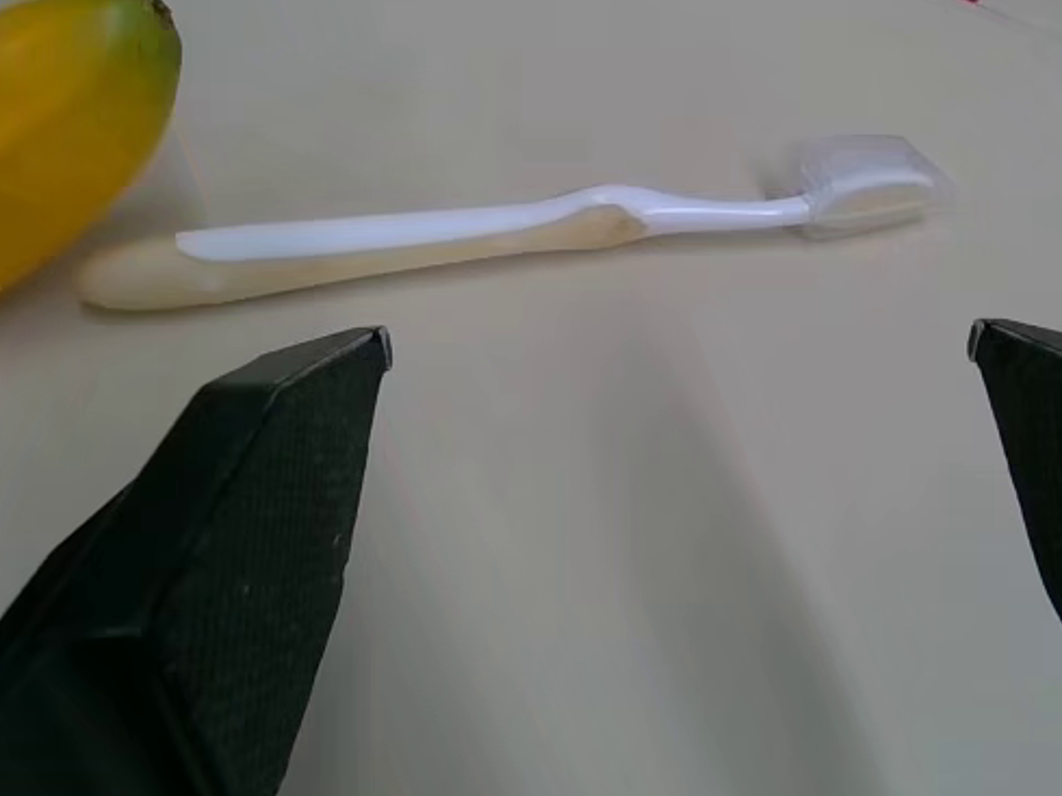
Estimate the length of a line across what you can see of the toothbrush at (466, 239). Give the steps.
Physical size ≈ 18.3 cm
Edges: (81, 294), (939, 172)
Size in pixels = √((939 − 81)² + (294 − 172)²) = 867 px
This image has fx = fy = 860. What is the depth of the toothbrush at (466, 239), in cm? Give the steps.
Distance = focal length × physical size ÷ size in pixels = 860 × 18.3 ÷ 867 = 18.2 cm
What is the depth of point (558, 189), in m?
0.20
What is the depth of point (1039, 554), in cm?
8.7
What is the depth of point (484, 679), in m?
0.13
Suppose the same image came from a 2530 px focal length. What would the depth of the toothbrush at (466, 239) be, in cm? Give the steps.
Distance = focal length × physical size ÷ size in pixels = 2530 × 18.3 ÷ 867 = 53.4 cm
